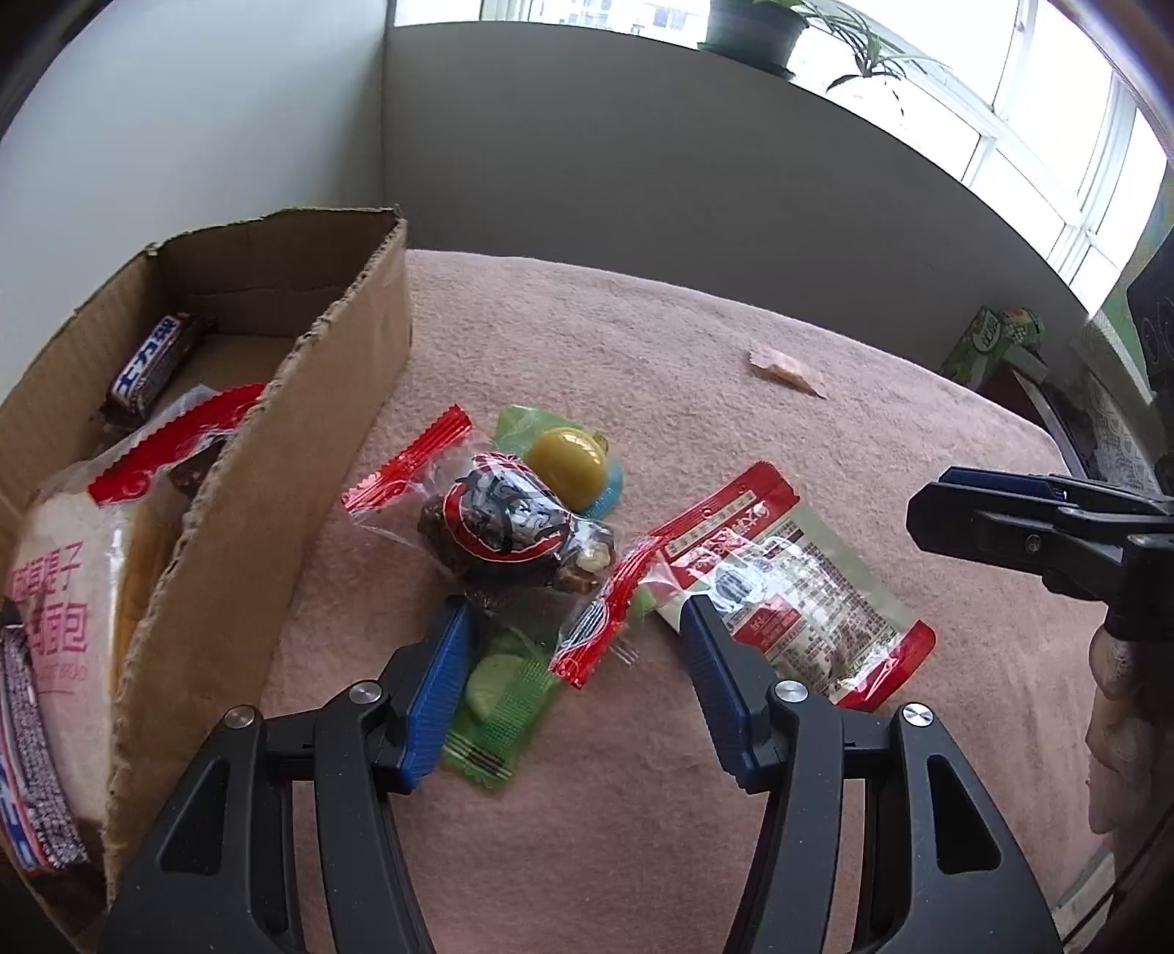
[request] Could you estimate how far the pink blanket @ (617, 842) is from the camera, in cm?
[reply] Around 8.8 cm.
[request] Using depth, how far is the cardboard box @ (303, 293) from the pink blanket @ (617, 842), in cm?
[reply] Around 23.1 cm.
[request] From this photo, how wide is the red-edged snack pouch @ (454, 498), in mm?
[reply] Around 34 mm.
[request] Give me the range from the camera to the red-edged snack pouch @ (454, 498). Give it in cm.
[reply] Around 11.1 cm.
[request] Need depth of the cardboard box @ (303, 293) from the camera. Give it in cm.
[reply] Around 15.9 cm.
